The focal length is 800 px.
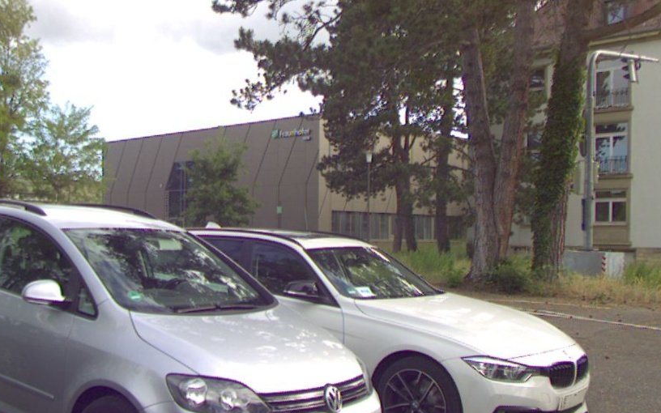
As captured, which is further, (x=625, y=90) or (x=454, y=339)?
(x=625, y=90)

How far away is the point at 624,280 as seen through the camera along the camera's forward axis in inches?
798

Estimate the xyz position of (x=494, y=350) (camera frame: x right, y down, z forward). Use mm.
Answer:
(1075, 945, 5756)

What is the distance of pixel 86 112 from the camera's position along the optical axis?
4153 centimetres

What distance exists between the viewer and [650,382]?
8887 mm

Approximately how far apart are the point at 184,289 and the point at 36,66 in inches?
1572

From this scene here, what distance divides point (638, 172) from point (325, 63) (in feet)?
110

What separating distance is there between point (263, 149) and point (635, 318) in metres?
49.7

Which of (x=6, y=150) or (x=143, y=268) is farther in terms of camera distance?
(x=6, y=150)

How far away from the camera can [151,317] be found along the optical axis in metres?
4.18

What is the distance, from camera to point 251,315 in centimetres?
462

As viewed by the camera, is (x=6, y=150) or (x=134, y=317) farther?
(x=6, y=150)

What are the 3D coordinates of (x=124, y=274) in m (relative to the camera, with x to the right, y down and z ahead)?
(-1.55, 0.49, 5.87)

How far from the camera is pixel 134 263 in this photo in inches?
241

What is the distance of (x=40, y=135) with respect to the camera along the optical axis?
41454 mm

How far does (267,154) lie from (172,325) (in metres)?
59.0

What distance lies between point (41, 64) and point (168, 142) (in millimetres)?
28859

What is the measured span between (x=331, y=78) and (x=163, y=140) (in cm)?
5653

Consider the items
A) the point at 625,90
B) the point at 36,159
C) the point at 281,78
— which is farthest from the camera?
the point at 625,90

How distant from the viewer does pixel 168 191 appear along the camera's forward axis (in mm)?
70268

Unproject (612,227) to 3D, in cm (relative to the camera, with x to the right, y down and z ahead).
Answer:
(1477, 116, 4706)

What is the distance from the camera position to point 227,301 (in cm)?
495

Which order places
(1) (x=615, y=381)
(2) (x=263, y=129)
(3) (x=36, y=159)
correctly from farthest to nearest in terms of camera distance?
(2) (x=263, y=129) > (3) (x=36, y=159) > (1) (x=615, y=381)
